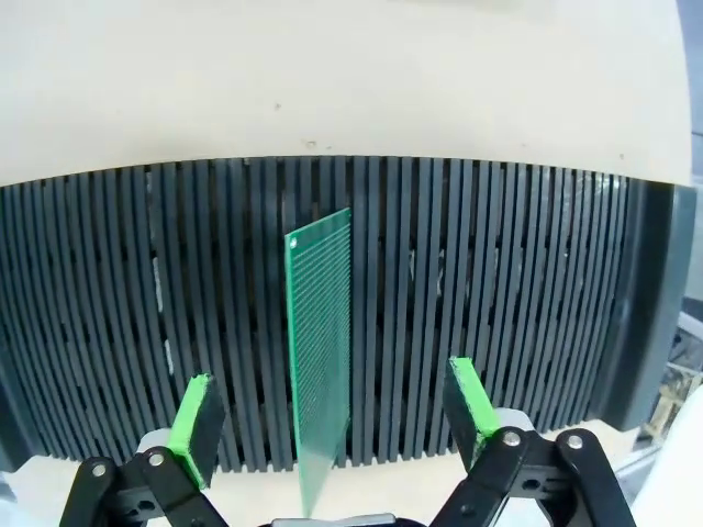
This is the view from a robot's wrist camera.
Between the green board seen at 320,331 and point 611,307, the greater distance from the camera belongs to point 611,307.
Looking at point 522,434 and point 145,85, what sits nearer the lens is point 522,434.
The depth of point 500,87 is 19.7 cm.
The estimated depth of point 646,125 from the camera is 21.5 cm.
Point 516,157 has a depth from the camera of 20.9 cm.
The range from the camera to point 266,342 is 19.3 cm.
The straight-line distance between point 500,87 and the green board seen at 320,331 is 16.5 cm.
